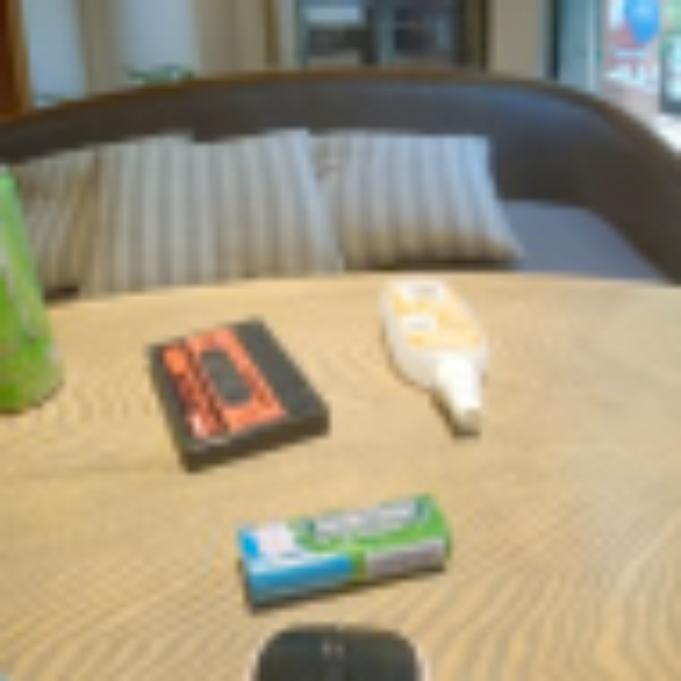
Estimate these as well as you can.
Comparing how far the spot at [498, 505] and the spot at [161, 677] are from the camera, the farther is the spot at [498, 505].
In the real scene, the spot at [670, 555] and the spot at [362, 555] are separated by 15cm, point to point.
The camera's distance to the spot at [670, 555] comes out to 25cm.
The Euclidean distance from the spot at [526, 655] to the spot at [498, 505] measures 8cm.
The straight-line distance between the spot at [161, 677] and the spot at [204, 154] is 114cm.
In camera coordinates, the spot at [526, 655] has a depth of 21cm.
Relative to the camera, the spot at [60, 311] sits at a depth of 48cm.
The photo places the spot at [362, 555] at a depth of 23cm.
